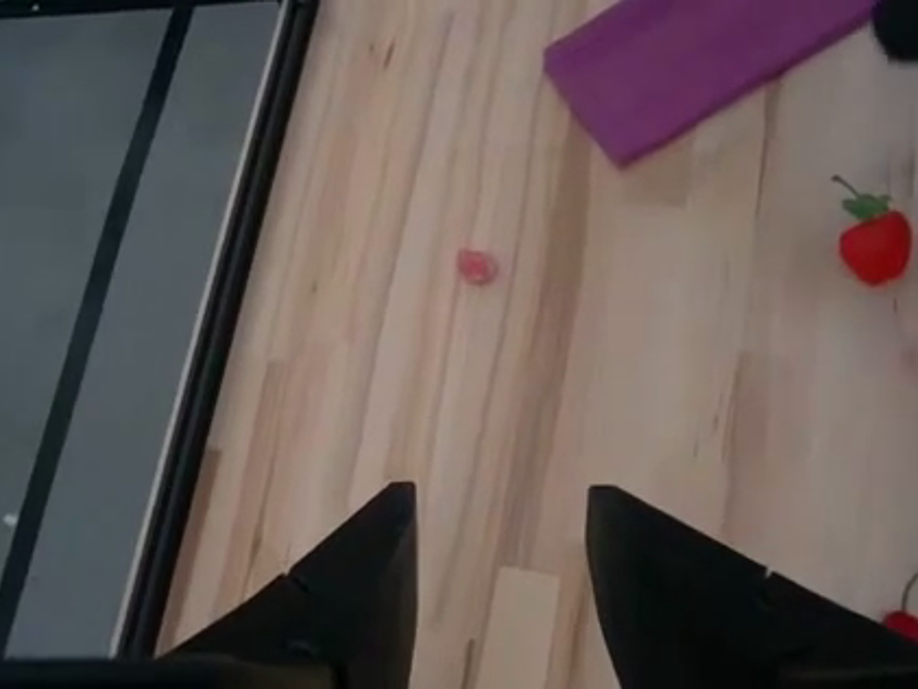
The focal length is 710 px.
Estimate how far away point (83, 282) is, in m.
1.768
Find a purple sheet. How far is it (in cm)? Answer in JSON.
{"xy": [663, 57], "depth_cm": 52.0}
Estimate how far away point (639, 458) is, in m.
0.464
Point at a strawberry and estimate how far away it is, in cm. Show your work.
Pixel: (877, 240)
Edge pixels: (871, 194), (879, 285)
Apparent size = √((879 − 871)² + (285 − 194)²) = 91 px
Physical size ≈ 5.6 cm
Depth = focal length × physical size / apparent size = 710 × 5.6 / 91 = 43.7 cm
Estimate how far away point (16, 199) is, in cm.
191.6
